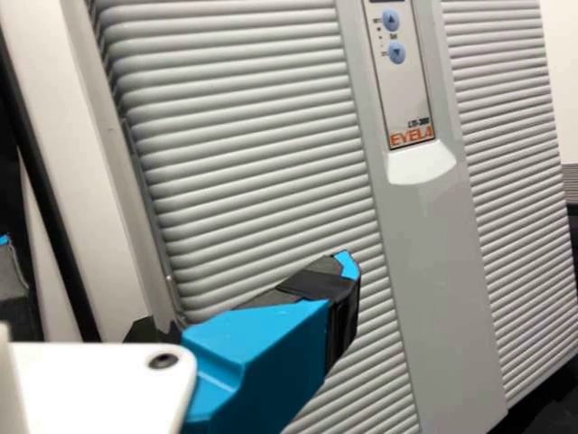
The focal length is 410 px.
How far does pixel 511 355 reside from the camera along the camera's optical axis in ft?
1.002

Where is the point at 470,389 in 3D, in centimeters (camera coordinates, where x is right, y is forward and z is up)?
(12.9, 28.5, -12.2)

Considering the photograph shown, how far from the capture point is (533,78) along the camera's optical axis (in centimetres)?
31.2

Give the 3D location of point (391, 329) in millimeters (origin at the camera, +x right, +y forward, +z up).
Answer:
(66, 255, -72)

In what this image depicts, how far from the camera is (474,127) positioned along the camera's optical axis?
282mm

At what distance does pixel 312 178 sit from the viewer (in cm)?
22.7

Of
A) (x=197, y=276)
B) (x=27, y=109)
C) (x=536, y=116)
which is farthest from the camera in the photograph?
(x=27, y=109)

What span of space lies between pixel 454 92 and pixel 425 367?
18.2cm

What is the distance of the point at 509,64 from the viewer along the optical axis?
298 millimetres

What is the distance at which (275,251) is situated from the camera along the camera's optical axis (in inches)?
8.63

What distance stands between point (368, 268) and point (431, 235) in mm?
52

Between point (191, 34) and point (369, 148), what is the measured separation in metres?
0.116

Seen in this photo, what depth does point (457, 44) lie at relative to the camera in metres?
0.273

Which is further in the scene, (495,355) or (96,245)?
(96,245)

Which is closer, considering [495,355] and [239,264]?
[239,264]

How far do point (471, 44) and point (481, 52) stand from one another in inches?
0.41

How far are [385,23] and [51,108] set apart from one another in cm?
71.7

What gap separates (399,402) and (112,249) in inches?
27.91

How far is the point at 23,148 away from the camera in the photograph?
744mm

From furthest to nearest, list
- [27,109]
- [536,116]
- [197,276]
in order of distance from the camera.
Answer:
[27,109] > [536,116] > [197,276]

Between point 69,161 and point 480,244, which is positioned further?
point 69,161

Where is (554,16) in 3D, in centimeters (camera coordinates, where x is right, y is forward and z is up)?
(44.1, 66.2, 32.4)

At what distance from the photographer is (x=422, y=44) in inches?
10.27
